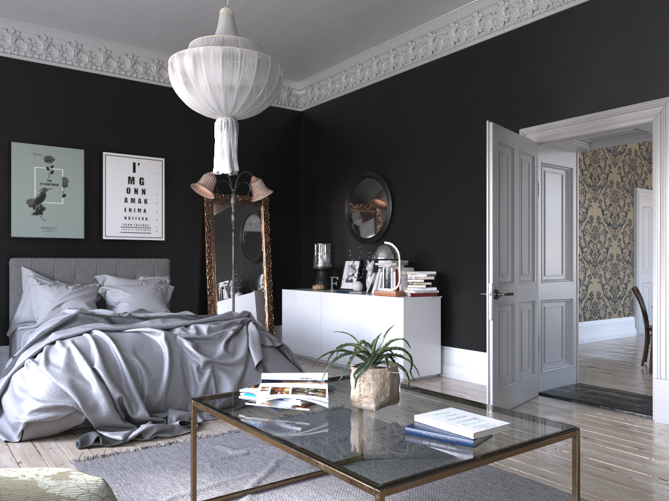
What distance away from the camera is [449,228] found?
631 centimetres

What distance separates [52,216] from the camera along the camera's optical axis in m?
6.63

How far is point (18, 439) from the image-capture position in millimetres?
3997

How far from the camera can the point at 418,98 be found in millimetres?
6704

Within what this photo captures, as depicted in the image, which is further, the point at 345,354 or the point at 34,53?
the point at 34,53

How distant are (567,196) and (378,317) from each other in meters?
2.30

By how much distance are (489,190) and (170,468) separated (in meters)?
3.08

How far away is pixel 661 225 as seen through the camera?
453 centimetres

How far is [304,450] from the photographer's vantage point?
209 cm

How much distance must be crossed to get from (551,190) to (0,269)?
19.4 feet

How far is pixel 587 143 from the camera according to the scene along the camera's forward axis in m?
5.57

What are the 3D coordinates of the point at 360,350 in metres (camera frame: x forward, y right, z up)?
(2.65, 0.12, -0.41)

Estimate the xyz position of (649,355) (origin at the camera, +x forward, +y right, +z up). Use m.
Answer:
(7.80, 4.23, -1.26)

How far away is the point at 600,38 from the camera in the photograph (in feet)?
16.2

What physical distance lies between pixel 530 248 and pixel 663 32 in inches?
78.6

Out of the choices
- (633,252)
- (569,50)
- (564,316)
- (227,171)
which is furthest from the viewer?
(633,252)

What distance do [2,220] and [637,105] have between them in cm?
639

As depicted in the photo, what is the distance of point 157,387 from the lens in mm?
4481

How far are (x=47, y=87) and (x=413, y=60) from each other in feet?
13.9

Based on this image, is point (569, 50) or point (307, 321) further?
point (307, 321)

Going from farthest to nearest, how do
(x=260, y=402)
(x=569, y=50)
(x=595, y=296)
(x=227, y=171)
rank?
(x=595, y=296)
(x=569, y=50)
(x=227, y=171)
(x=260, y=402)

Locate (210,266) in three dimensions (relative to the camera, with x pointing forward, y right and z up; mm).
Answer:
(7697, -1645, -59)

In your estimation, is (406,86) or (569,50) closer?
(569,50)
